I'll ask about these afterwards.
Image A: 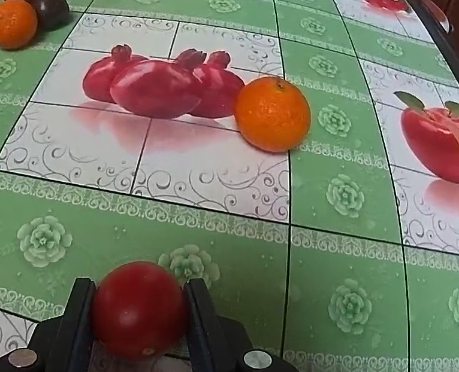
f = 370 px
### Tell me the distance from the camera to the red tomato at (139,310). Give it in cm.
9.4 cm.

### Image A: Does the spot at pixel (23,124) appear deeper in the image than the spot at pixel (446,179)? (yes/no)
No.

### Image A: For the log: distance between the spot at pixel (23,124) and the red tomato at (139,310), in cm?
11.9 cm.

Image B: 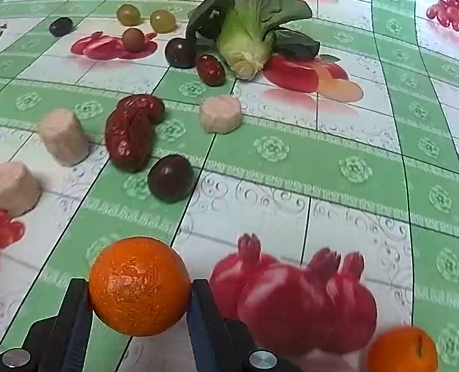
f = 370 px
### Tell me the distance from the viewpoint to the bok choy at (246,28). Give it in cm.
27.7 cm.

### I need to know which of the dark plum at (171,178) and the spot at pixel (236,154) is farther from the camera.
The spot at pixel (236,154).

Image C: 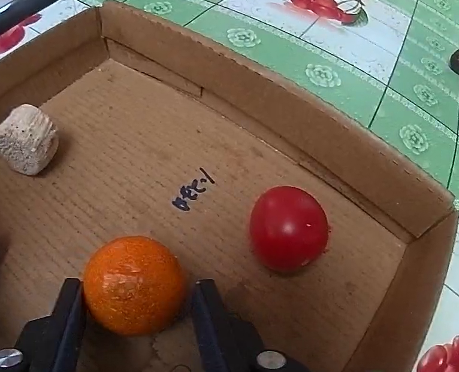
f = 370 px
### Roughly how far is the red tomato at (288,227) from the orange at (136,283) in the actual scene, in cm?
5.4 cm.

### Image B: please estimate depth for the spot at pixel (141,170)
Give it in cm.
21.6 cm.

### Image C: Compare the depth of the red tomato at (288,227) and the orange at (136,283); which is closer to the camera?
The orange.

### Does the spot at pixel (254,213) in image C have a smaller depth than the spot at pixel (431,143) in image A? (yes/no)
Yes.

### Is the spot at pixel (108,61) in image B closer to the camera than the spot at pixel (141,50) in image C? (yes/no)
No.

